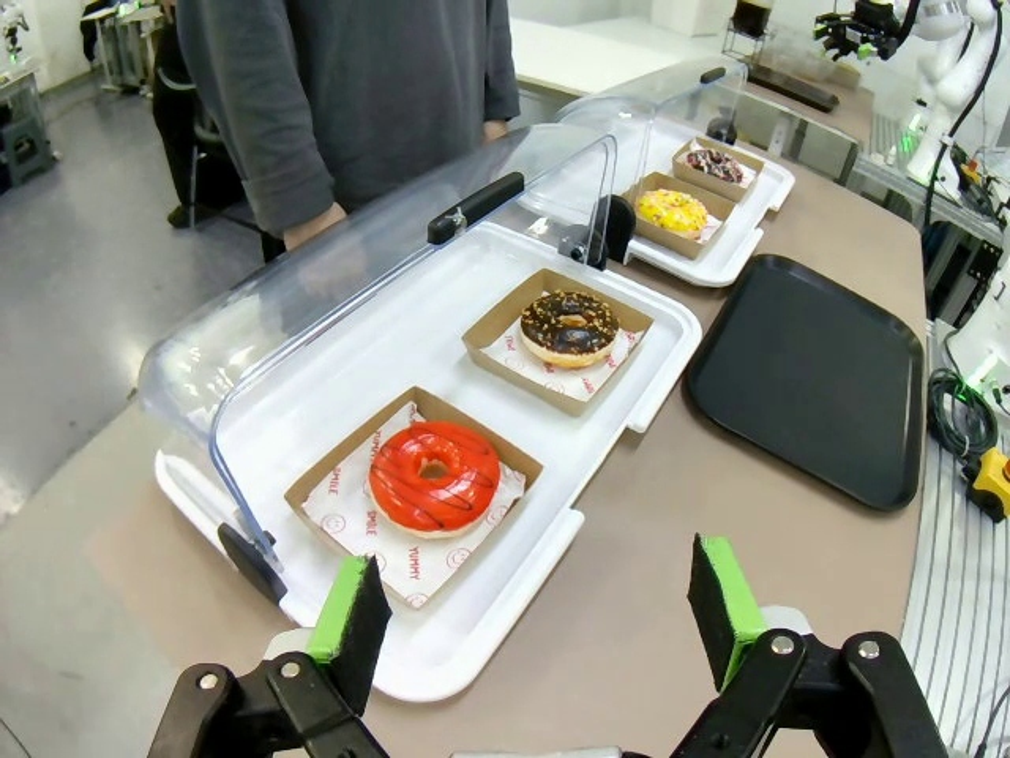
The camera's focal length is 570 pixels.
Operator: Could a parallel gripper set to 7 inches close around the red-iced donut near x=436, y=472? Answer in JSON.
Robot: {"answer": true}
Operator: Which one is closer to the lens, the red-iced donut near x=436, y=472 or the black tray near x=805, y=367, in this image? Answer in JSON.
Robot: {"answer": "red-iced donut"}
